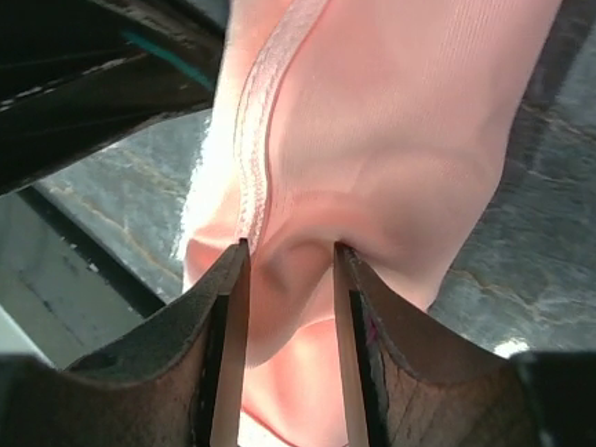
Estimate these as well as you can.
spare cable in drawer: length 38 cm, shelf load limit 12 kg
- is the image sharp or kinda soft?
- Soft and a bit blurry
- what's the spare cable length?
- 38 cm
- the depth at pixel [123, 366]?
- about 2.9 in
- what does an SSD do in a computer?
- It stores files and programs on flash memory, and keeps them when the power is off.
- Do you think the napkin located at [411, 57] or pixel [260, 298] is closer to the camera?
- the napkin located at [411, 57]
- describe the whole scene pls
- A pale pink cloth runs from the top of the frame to the bottom, bunched up near the tips of two dark gripper fingers. It's on a mottled dark grey surface. Some black parts stick in at the upper left, and there's a smooth grey-green area at the lower left.
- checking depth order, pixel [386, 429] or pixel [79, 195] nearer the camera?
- pixel [386, 429]
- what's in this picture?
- Two dark gripper fingers are at a bunched-up pink cloth lying on a dark grey, stone-look surface.
